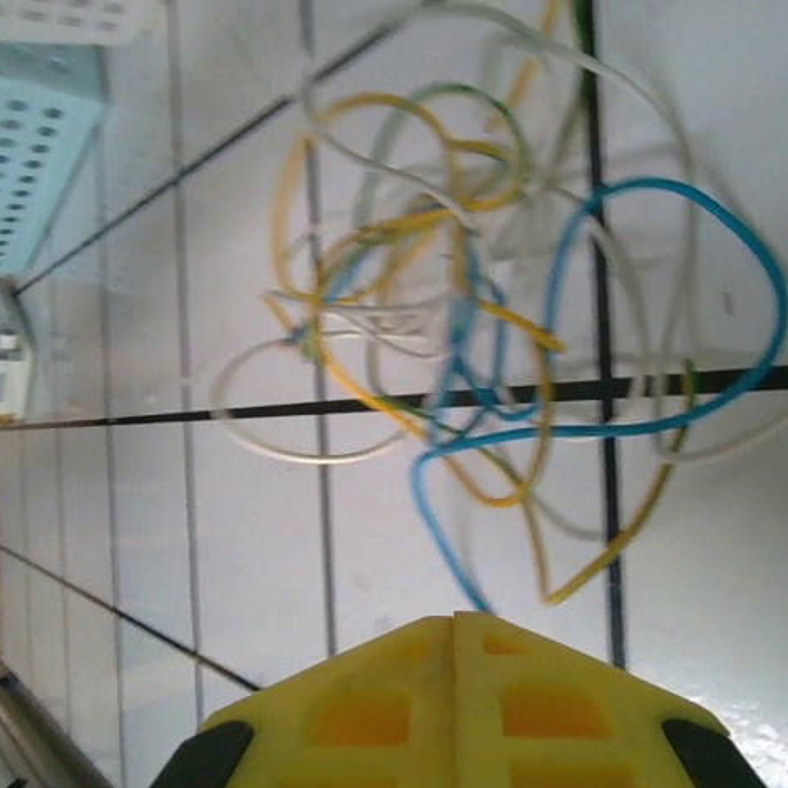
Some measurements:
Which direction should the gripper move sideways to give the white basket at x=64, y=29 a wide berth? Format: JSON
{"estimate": "right"}
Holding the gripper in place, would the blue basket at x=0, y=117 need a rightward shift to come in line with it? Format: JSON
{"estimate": true}
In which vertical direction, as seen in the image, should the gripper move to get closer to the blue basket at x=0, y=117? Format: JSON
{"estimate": "up"}
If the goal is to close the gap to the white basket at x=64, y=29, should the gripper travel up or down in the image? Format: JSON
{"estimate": "up"}
